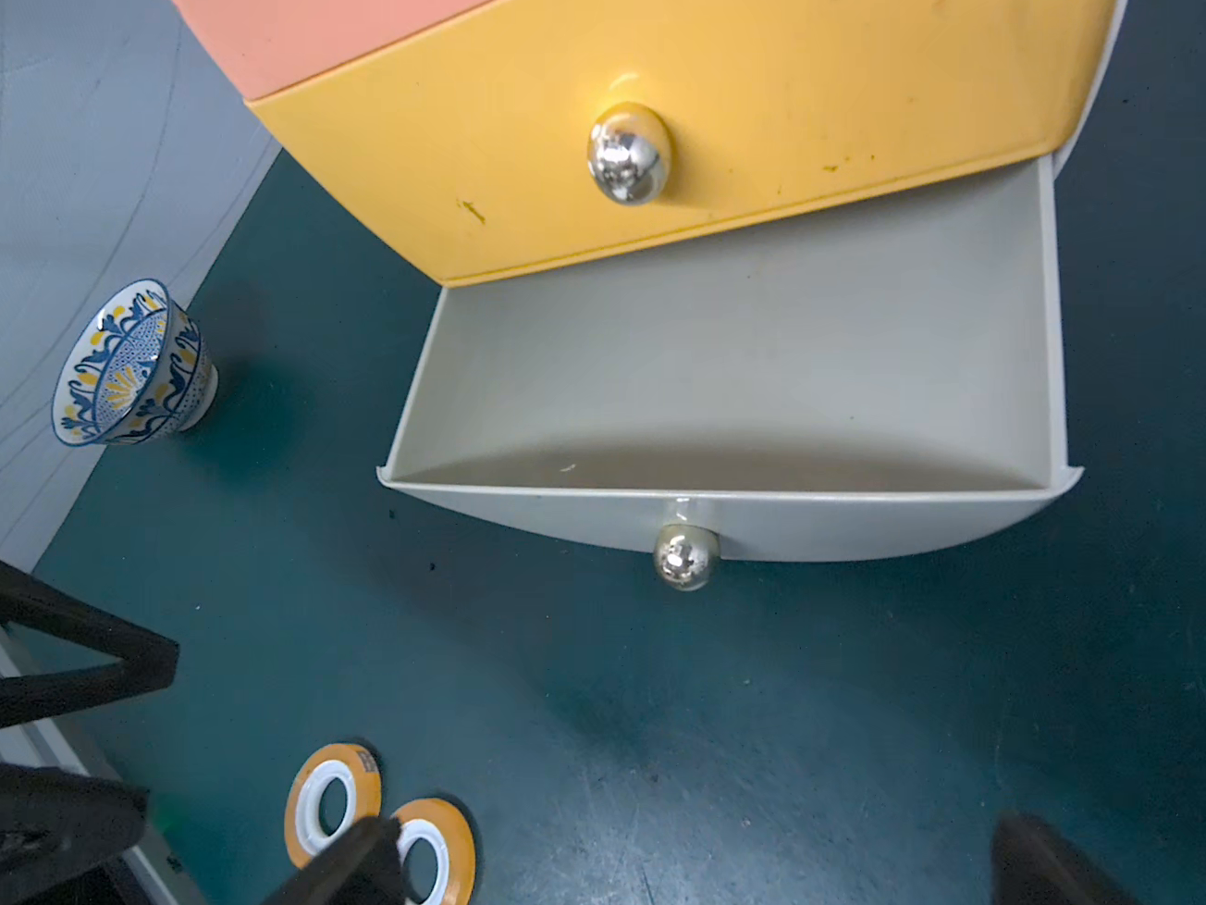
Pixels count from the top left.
Query: the silver knob at column 629, row 135 how wide
(in inches) Leave out the unit.
Result: 0.9
Query: Work out how far the yellow drawer is from the camera's viewpoint. (in inches) Leave out the unit.
Result: 6.0
Query: Estimate the true distance between the yellow drawer at column 832, row 81 and the silver knob at column 629, row 135. (in inches) Leave out the unit.
Result: 2.0
